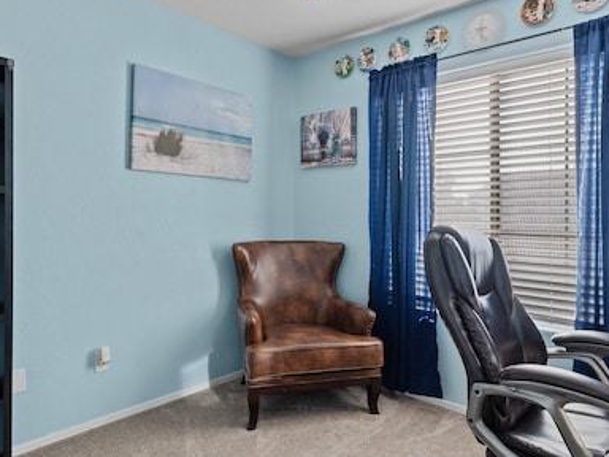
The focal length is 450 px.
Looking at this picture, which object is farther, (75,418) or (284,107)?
(284,107)

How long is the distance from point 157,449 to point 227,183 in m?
1.74

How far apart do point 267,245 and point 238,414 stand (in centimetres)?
114

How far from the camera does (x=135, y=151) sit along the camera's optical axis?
2601 millimetres

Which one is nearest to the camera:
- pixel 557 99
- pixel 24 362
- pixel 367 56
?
pixel 24 362

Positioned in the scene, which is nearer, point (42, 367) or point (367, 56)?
point (42, 367)

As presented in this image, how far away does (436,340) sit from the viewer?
2953 millimetres

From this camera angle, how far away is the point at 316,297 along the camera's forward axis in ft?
10.5

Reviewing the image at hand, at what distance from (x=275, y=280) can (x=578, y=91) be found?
2.06m

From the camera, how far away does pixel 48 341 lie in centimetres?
224

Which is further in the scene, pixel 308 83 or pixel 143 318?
pixel 308 83

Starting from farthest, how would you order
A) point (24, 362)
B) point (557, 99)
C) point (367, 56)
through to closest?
point (367, 56) > point (557, 99) > point (24, 362)

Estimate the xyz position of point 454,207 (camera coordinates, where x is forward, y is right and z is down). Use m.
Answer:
(2.98, 0.95, -0.14)

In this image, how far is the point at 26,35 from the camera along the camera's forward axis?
213 cm

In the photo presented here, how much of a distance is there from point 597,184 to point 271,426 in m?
2.11

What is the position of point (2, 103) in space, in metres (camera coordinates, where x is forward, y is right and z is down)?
(1.85, -1.31, -0.54)

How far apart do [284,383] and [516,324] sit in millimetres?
1294

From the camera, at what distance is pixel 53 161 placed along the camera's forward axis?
88.4 inches

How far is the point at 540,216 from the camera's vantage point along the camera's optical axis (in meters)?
2.66

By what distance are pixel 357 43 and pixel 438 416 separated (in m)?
2.56

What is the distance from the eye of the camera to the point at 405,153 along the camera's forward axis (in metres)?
3.02

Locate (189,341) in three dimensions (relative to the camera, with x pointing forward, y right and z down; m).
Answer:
(2.96, -0.77, 0.76)

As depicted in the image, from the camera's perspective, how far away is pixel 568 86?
101 inches
